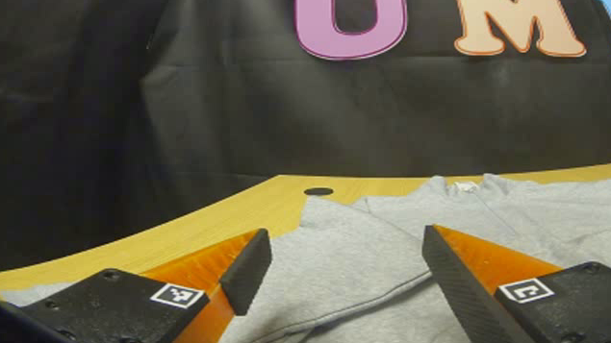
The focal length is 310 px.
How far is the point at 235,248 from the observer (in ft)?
0.396

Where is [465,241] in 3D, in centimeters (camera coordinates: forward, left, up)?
(11.0, -6.2, -3.5)

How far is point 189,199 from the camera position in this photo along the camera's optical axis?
791 millimetres

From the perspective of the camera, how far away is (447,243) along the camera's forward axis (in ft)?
0.368

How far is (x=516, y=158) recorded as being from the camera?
22.04 inches

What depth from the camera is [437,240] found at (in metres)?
0.120

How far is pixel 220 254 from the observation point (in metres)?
0.115

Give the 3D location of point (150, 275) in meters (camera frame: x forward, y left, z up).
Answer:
(0.092, 0.054, -0.043)

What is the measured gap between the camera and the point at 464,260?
0.313 feet

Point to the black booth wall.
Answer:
(47, 53)

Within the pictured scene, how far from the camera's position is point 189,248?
11.66 inches
